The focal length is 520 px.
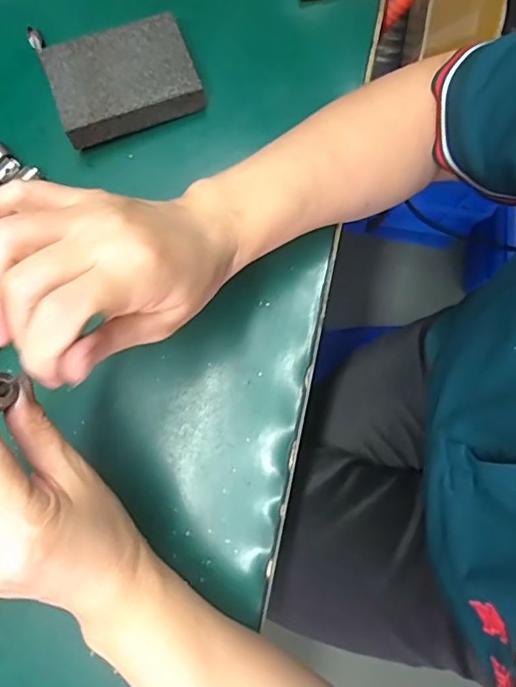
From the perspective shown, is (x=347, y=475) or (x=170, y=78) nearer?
(x=170, y=78)

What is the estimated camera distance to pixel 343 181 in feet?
0.96

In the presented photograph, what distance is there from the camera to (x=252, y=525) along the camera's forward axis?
13.05 inches

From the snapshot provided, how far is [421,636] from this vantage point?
0.42 metres

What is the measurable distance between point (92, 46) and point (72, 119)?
56 millimetres

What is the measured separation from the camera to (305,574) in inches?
15.47

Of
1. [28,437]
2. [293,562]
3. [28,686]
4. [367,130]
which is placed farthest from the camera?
[293,562]

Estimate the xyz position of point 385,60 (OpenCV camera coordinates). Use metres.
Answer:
(0.167, -0.373, 0.647)

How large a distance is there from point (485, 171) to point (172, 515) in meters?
0.27

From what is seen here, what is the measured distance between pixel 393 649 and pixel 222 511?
19.4cm

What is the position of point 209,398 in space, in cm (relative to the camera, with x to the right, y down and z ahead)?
(-3.2, 3.3, 33.9)

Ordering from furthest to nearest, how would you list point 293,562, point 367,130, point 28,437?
point 293,562 > point 367,130 > point 28,437

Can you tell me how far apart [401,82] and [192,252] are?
18.2 cm

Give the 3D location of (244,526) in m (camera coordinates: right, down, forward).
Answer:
(-0.009, 0.108, 0.332)

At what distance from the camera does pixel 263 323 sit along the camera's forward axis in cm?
34.1

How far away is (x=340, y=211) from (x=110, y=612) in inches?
9.55

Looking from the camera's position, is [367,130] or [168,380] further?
[168,380]

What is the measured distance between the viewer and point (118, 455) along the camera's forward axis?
13.33 inches

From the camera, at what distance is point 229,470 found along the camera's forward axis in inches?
13.18

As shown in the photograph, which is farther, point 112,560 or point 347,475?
point 347,475

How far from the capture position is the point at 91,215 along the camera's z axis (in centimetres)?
21.1

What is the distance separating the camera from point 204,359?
0.34 m

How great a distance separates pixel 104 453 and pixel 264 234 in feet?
0.58
